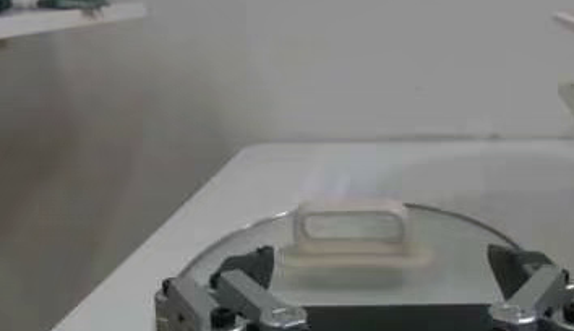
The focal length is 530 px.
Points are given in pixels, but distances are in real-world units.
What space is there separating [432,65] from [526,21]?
0.132 meters

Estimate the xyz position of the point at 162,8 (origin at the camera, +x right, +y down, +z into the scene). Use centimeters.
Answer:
(-17.2, -22.0, 76.1)

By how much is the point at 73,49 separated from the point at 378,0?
45.5 cm

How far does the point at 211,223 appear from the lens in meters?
0.548

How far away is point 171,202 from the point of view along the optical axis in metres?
0.861

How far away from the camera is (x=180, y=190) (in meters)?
0.851

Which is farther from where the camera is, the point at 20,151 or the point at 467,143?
the point at 20,151

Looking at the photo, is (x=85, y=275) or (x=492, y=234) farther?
(x=85, y=275)

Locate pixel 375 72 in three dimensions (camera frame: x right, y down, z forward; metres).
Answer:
(0.121, -0.127, 0.713)

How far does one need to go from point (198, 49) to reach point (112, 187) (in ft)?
0.885

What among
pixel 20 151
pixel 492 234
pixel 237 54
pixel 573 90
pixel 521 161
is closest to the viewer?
pixel 573 90

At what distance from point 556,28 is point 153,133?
0.591 meters

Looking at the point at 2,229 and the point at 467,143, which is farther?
the point at 2,229

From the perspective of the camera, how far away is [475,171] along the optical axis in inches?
23.69

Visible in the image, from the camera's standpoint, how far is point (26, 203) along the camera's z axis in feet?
3.053

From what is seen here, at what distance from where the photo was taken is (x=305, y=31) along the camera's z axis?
71.9 cm

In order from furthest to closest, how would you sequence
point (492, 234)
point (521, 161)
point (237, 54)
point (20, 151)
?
point (20, 151) → point (237, 54) → point (521, 161) → point (492, 234)

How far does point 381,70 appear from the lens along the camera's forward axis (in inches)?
27.95

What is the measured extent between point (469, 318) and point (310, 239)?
0.810ft

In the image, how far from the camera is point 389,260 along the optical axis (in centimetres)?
38.2

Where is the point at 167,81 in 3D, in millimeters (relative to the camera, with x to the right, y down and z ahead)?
(-171, -122, 796)

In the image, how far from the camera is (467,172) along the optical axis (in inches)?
23.59

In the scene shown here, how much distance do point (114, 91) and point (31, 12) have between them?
302mm
